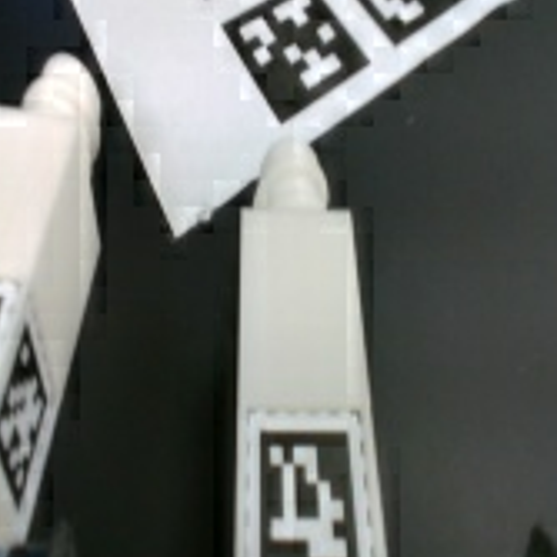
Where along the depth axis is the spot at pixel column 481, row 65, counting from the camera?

approx. 23.1 cm

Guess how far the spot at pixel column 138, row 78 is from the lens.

approx. 21.7 cm

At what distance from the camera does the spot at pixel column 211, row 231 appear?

approx. 18.2 cm

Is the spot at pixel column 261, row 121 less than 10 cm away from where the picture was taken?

no

